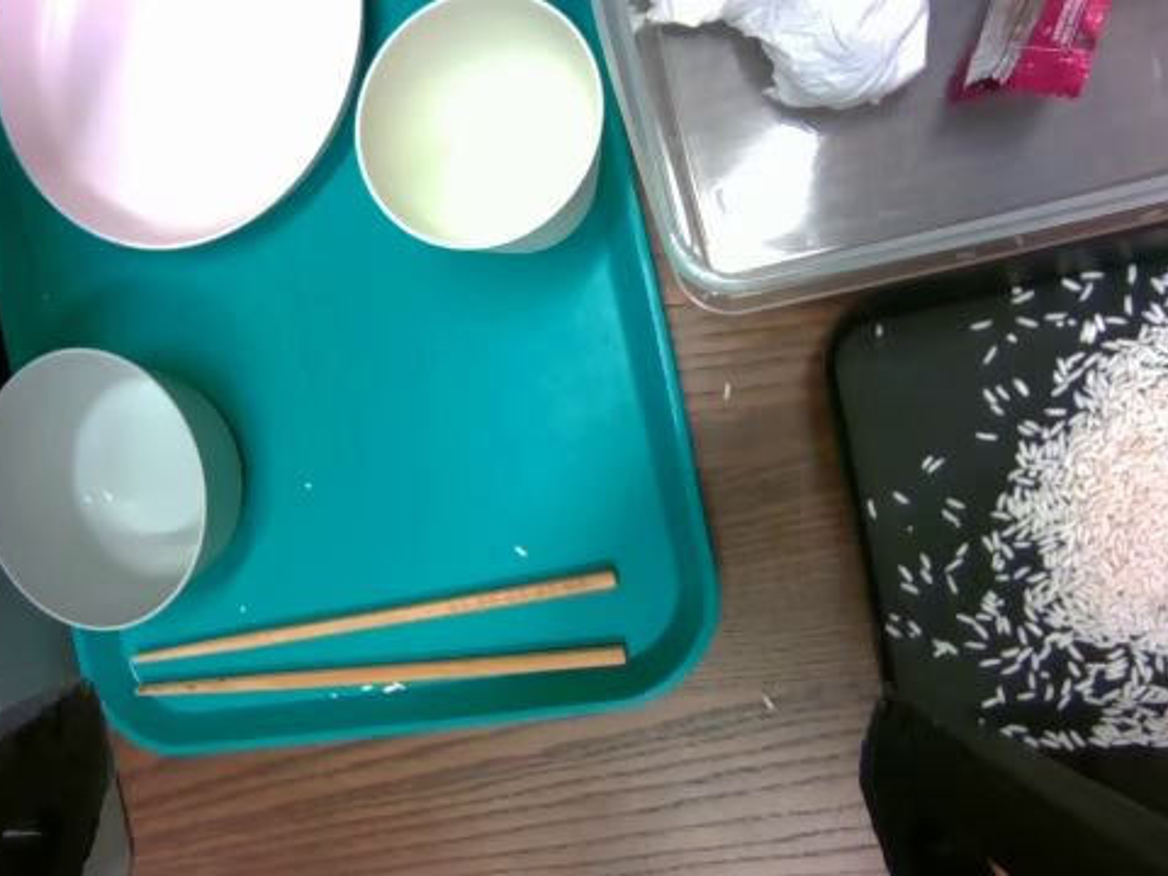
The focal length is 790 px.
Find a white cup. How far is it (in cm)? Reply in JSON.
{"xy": [480, 96], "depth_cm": 24.1}
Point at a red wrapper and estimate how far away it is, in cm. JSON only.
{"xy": [1032, 52], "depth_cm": 22.8}
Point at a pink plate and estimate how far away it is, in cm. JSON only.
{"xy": [173, 98], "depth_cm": 35.4}
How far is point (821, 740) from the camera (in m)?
0.309
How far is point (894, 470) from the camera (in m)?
0.290
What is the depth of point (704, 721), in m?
0.321
